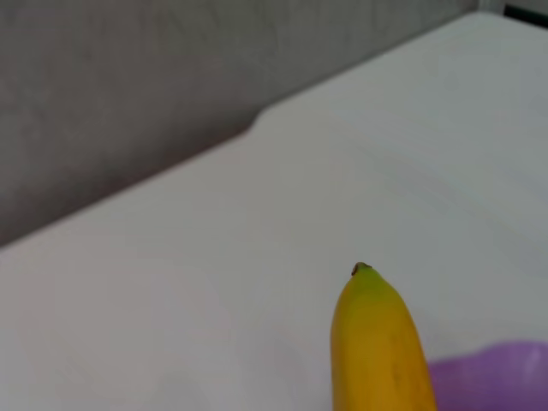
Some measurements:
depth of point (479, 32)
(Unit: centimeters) About 66 centimeters from the camera.
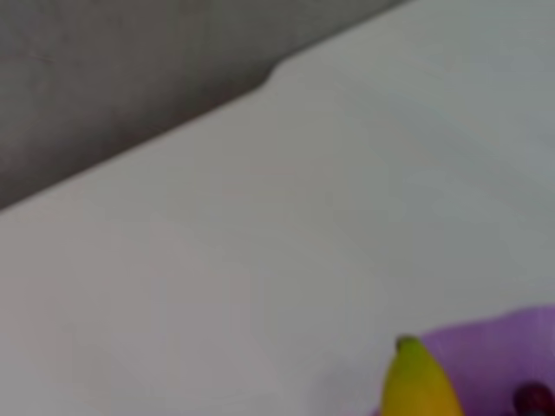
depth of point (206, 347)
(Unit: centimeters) About 33 centimeters from the camera.
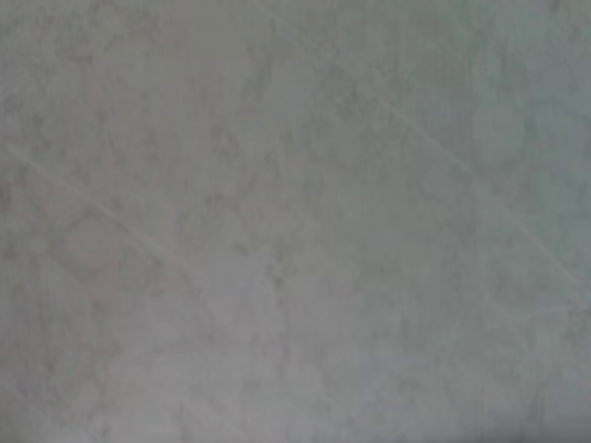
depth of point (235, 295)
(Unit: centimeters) About 45 centimeters from the camera.
